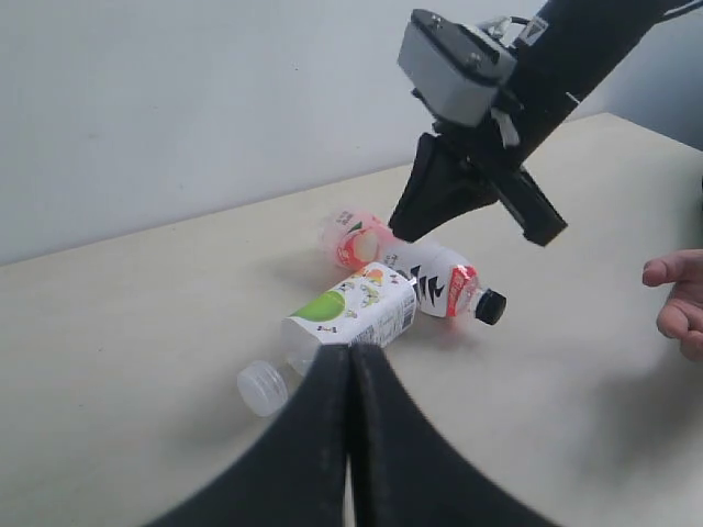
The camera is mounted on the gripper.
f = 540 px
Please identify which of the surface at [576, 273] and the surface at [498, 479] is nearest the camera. the surface at [498, 479]
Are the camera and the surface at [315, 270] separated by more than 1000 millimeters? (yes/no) no
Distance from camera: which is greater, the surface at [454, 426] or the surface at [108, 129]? the surface at [108, 129]
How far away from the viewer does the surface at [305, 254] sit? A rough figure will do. around 615 millimeters
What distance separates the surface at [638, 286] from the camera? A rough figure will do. around 588 millimeters
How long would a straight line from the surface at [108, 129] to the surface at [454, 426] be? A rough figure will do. around 447 millimeters
